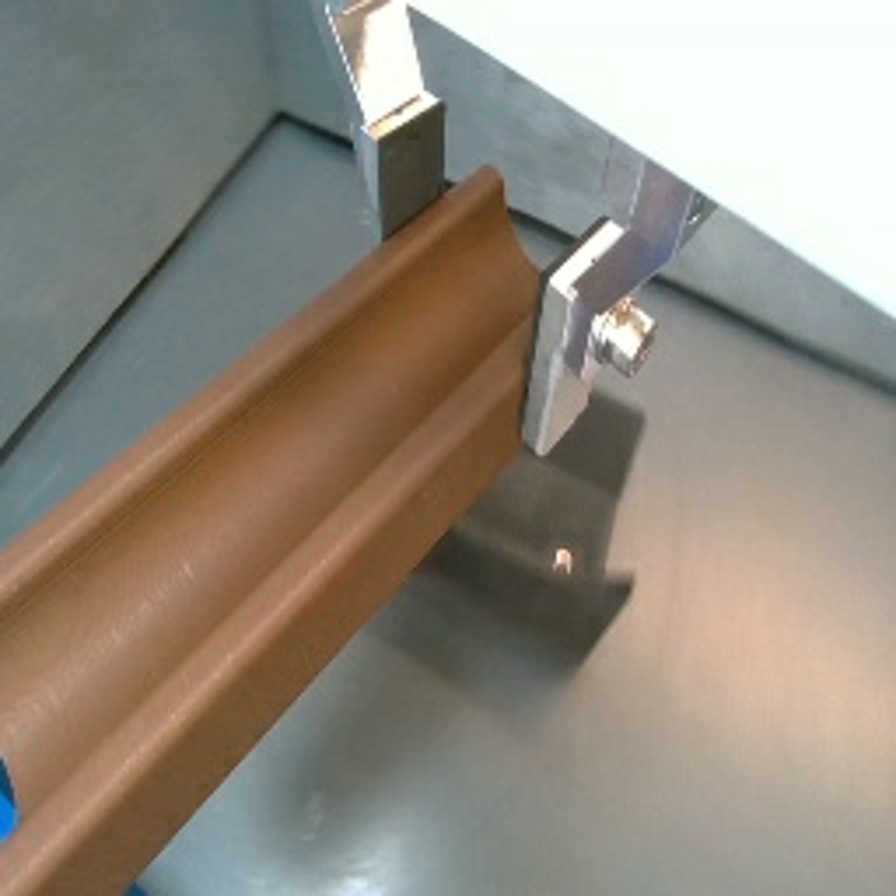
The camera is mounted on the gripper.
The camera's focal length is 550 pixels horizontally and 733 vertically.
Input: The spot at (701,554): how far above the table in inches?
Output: 0.0
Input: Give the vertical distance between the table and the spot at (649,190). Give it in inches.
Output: 8.3
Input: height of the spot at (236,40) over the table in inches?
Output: 1.7
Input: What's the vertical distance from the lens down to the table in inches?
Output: 11.0
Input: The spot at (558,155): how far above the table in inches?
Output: 1.4
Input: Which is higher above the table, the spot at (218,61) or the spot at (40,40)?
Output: spot at (40,40)
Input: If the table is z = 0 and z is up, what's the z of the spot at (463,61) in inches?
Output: 2.1
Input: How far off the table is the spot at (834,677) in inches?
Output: 0.0
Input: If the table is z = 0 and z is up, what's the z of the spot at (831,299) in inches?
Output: 0.9
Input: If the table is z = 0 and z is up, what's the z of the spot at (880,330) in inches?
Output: 0.8
